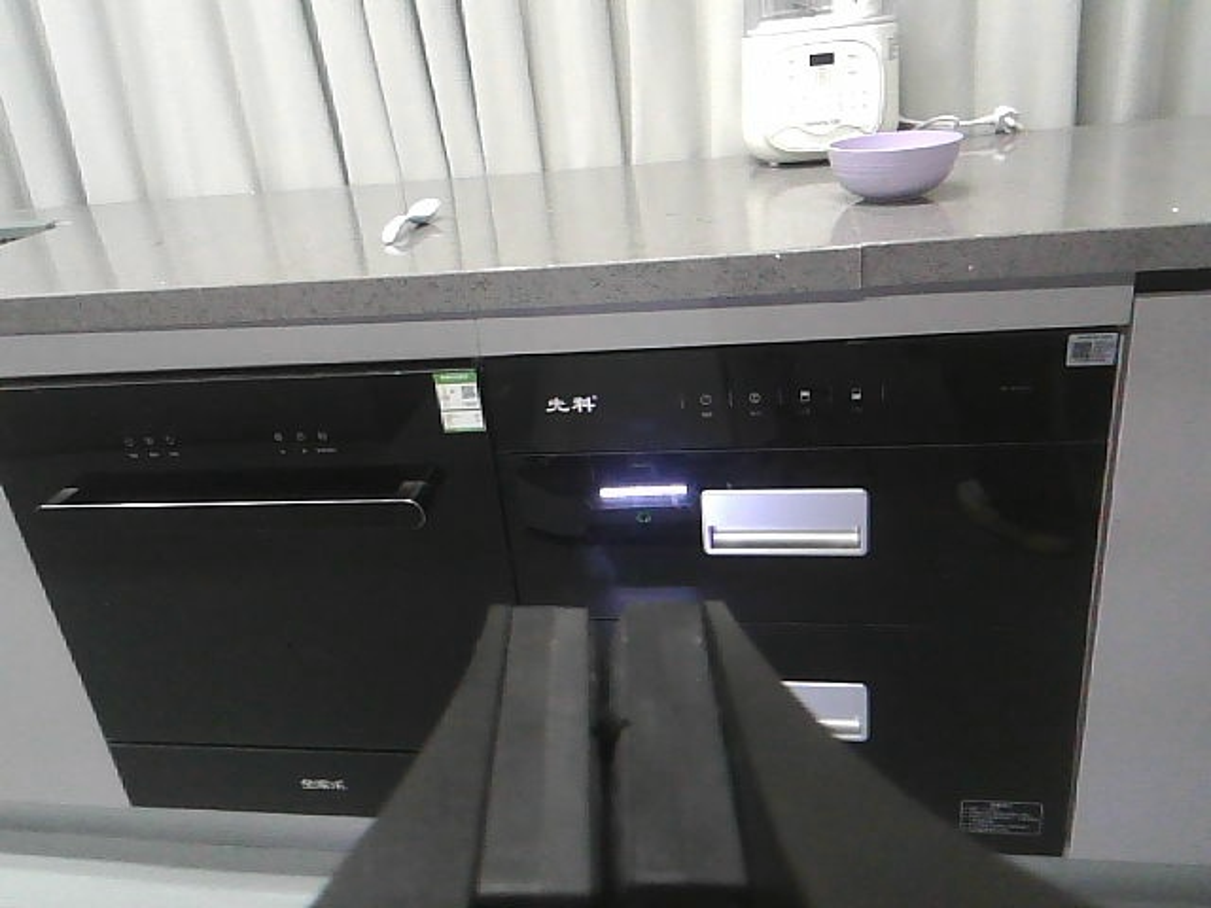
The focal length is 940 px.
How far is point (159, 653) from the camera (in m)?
1.152
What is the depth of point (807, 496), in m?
0.934
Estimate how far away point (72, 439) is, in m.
1.041
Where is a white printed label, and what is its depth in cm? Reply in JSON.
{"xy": [1000, 820], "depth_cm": 105.5}
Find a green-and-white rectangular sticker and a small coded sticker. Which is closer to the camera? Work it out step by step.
Green-and-white rectangular sticker: pixel (458, 401), depth: about 94.8 cm
Small coded sticker: pixel (1094, 347), depth: about 83.1 cm
Comparison: 83.1 < 94.8
Closer to the camera: small coded sticker
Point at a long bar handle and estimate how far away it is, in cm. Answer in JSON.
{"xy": [246, 504], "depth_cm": 100.1}
